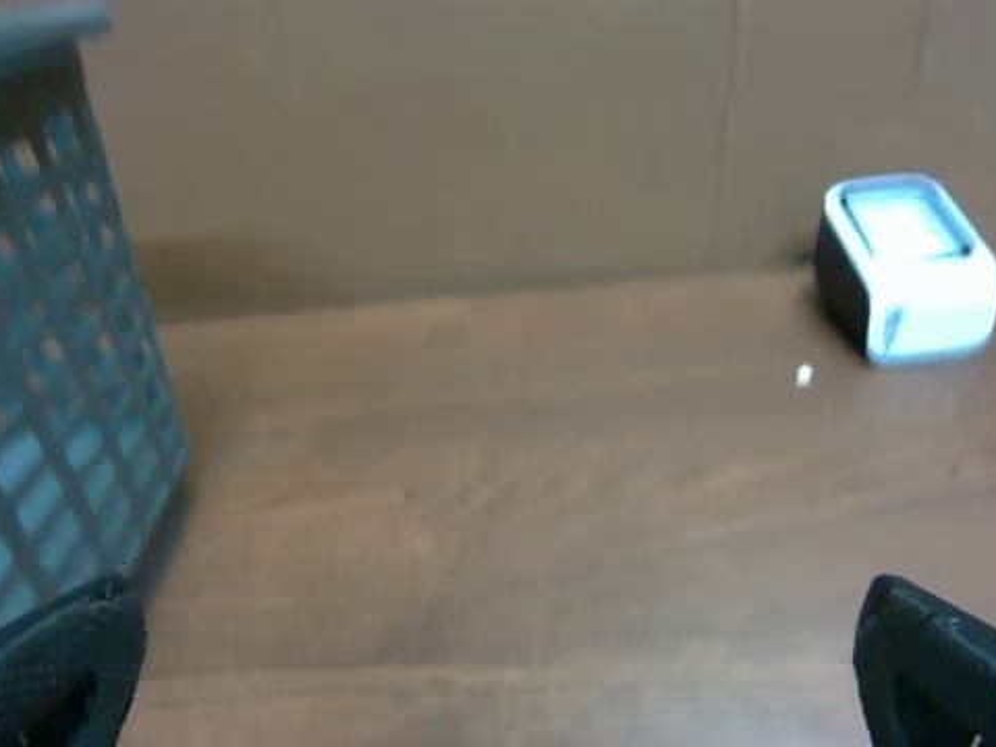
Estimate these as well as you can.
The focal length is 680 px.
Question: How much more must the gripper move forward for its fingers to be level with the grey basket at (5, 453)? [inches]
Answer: approximately 5.4 in

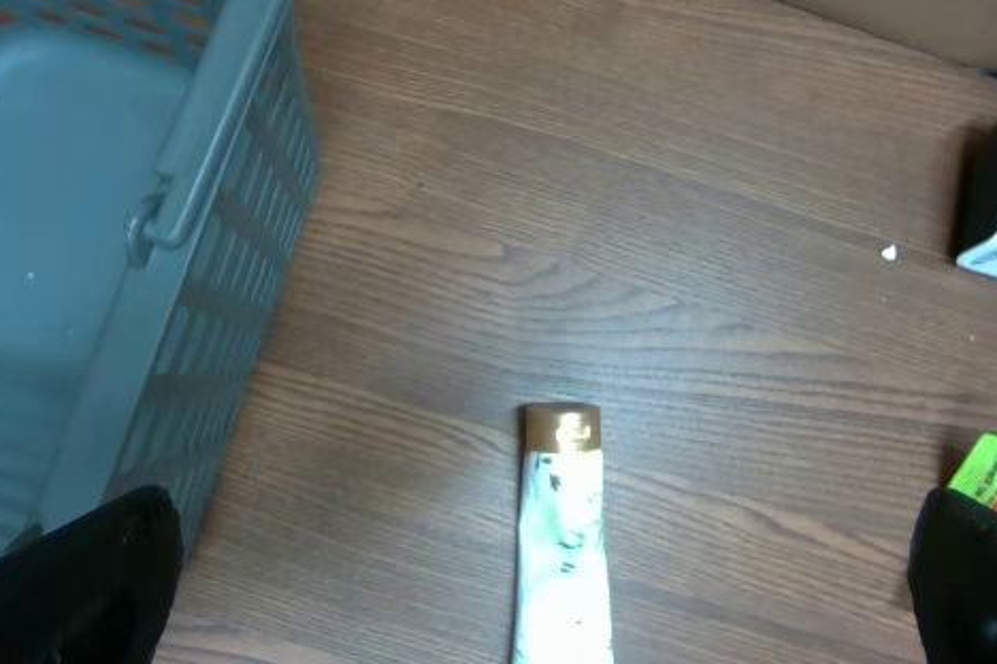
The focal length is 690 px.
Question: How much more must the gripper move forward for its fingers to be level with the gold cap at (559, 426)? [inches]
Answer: approximately 10.9 in

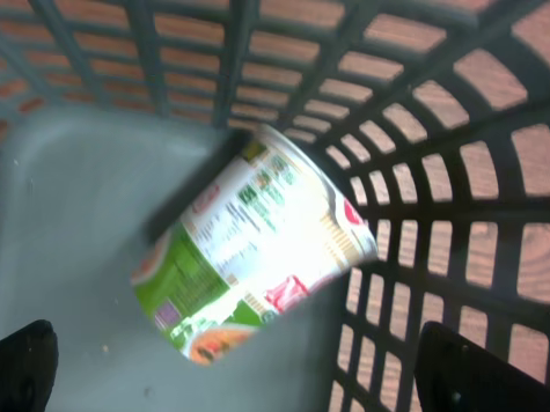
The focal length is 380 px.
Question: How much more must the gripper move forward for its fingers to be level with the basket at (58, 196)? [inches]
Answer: approximately 6.2 in

